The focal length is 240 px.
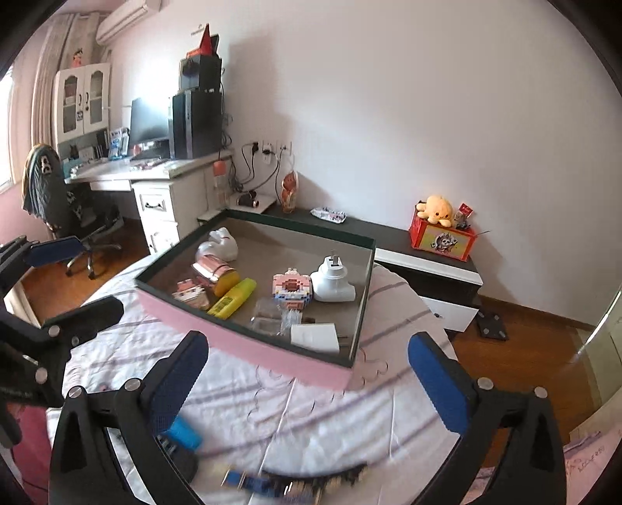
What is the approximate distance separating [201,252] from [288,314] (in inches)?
6.33

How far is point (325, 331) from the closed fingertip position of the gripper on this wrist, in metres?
0.136

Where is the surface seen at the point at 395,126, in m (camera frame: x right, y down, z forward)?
(0.452, -0.708, 1.002)

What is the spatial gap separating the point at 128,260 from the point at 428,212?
1991mm

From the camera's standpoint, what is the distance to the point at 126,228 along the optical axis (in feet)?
6.042

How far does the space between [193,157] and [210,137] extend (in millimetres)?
169

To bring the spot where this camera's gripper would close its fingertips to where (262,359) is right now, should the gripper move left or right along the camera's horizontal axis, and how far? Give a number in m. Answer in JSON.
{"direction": "left", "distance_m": 0.046}

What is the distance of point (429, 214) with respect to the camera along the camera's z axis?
102.4cm

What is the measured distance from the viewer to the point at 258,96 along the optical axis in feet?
3.529

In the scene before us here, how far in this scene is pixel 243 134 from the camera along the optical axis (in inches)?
48.12

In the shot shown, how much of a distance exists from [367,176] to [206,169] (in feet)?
2.792

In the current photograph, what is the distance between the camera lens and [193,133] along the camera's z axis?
959 millimetres

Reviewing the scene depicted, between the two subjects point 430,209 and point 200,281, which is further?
point 430,209

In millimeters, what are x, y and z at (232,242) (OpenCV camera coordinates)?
(-117, -37, 367)

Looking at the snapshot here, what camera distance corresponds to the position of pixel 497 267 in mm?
1216

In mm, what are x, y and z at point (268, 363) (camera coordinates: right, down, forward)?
(-39, 99, 230)

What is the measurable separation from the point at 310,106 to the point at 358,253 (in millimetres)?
1053

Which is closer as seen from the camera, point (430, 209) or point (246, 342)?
point (246, 342)

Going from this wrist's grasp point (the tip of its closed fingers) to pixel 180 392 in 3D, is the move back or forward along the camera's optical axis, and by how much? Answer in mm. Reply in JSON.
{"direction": "back", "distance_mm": 54}

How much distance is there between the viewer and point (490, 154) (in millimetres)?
900

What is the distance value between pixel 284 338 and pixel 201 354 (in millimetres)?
176

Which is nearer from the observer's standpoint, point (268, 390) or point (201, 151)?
point (268, 390)

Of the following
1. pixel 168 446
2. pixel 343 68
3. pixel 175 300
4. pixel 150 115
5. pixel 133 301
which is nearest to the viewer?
pixel 168 446

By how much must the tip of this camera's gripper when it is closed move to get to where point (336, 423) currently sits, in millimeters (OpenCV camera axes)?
(28, 113, 63)

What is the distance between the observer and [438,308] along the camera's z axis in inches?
41.15

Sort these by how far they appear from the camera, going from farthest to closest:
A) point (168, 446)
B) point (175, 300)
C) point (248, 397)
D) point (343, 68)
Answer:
point (343, 68)
point (175, 300)
point (248, 397)
point (168, 446)

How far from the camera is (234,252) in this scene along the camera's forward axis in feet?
1.220
